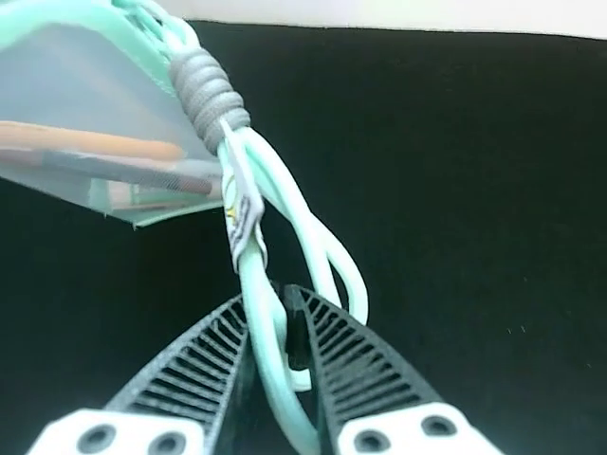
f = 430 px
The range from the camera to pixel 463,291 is twenty-seven centimetres.
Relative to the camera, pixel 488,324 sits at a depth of twenty-six centimetres.
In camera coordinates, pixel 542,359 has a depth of twenty-five centimetres.
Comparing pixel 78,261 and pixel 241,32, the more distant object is pixel 241,32.
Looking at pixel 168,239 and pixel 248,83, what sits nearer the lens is pixel 168,239.
